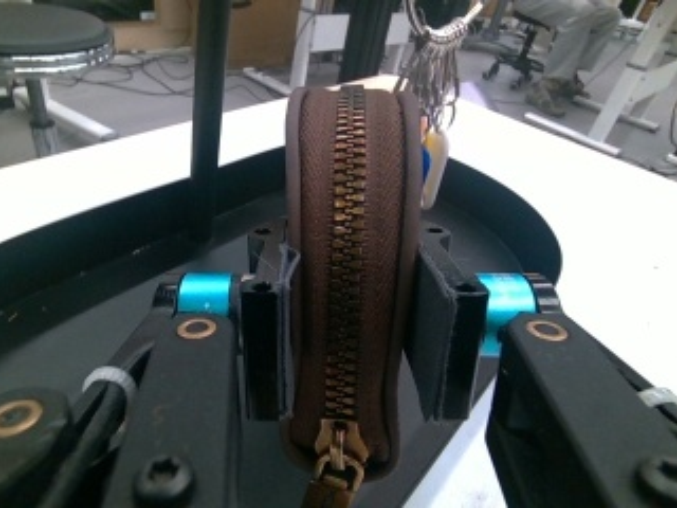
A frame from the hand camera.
Q: Which sits closer to the camera, the spot at 121,94 or the black oval tray @ 513,223, in this frame? Use a full sentence.
A: Of the spot at 121,94 and the black oval tray @ 513,223, the one in front from the camera's view is the black oval tray @ 513,223.
Q: Which one is closer to the lens, the spot at 9,231 or the brown zipped pouch @ 348,263, in this image? Use a full sentence.
A: Checking the spot at 9,231 against the brown zipped pouch @ 348,263, the one with less depth is the brown zipped pouch @ 348,263.
Q: how far away is the spot at 265,34 from the camera in this shot
Use a full sentence.
A: The distance between the lens and the spot at 265,34 is 236.4cm.
Q: Is it the spot at 13,303 or the spot at 322,43 that's closer to the camera? Use a full sentence.
A: Of the spot at 322,43 and the spot at 13,303, the one nearer the lens is the spot at 13,303.
Q: please estimate depth for the spot at 593,159
Use a full sentence.
A: The estimated depth of the spot at 593,159 from the camera is 42.9cm.
